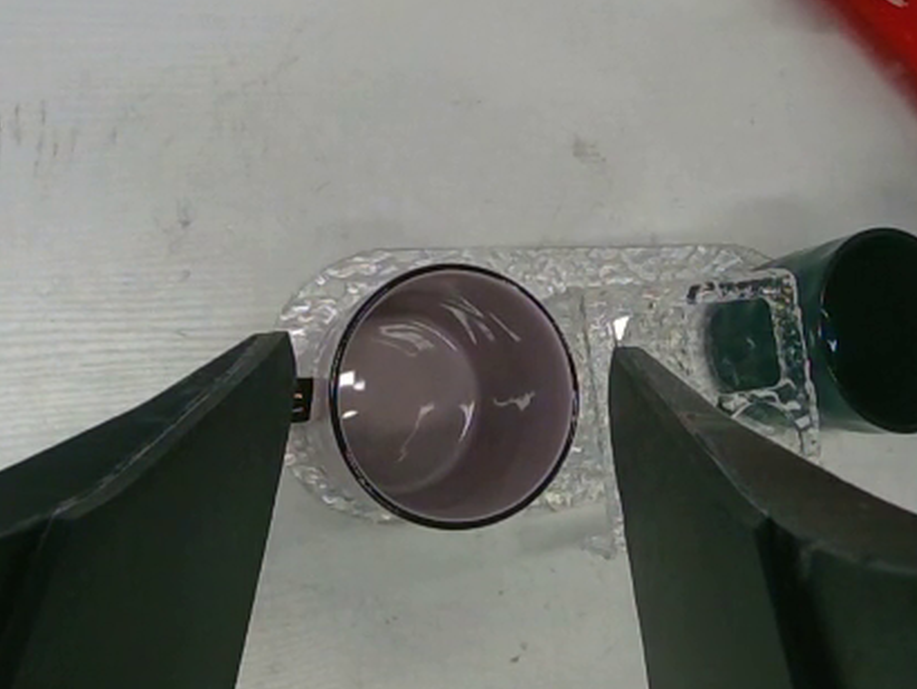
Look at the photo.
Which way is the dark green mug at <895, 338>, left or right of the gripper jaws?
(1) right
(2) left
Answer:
(1)
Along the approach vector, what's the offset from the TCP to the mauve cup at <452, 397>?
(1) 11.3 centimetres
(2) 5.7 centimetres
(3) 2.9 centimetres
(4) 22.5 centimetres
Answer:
(1)
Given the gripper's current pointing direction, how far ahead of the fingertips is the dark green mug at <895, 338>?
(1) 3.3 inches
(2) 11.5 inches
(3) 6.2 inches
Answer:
(3)
